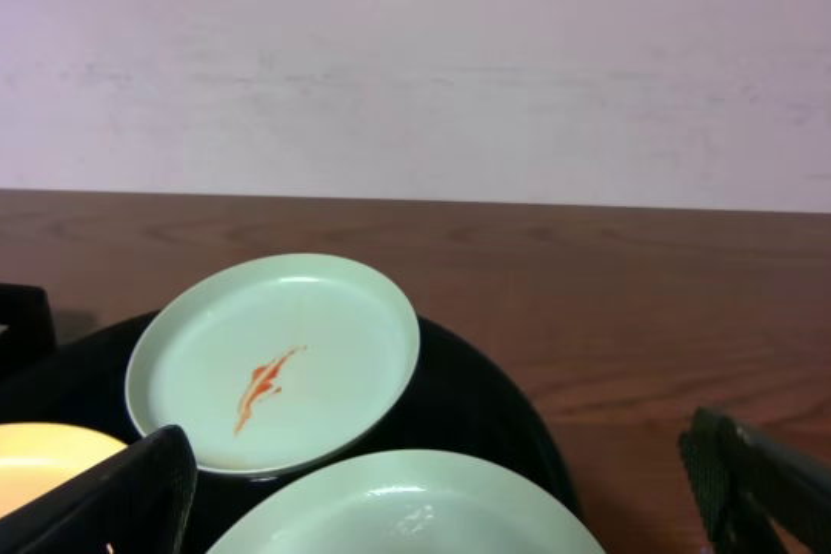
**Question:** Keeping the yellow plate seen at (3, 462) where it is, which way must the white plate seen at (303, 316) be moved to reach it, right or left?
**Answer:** Left.

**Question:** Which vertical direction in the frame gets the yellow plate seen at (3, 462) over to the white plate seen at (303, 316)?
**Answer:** Up.

